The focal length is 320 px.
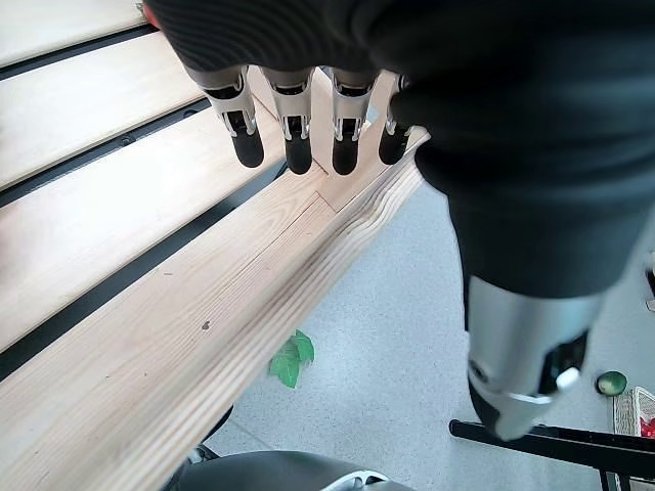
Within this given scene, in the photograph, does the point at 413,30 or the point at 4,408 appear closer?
the point at 413,30

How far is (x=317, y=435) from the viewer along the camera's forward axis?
32.69 inches

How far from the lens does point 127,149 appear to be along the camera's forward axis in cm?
26.5

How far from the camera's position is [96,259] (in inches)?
9.11

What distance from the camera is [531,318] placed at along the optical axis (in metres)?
0.067

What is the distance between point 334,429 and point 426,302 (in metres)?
0.511

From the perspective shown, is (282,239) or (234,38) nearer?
(234,38)

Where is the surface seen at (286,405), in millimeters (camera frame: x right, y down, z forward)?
(-125, 364, 824)

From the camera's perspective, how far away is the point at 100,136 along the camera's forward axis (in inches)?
10.15

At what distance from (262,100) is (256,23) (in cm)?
30.4

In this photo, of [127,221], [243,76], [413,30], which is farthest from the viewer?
[127,221]

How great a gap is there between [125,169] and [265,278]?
0.142 meters

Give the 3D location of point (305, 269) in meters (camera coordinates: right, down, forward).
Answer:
(-0.009, 0.002, 0.103)

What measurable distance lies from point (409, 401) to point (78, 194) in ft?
3.142

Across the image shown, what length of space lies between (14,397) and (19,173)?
15.2 centimetres

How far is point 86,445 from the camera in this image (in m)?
0.198

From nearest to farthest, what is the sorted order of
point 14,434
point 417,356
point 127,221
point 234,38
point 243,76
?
point 234,38 < point 243,76 < point 14,434 < point 127,221 < point 417,356

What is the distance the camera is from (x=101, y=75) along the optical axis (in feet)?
0.896

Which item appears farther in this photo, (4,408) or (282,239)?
(282,239)

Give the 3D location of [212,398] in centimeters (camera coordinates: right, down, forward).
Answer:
(-3.1, 3.4, 8.2)

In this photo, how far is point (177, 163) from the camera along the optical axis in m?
0.278

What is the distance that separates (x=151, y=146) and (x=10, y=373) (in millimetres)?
191

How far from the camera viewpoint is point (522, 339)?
7.1cm
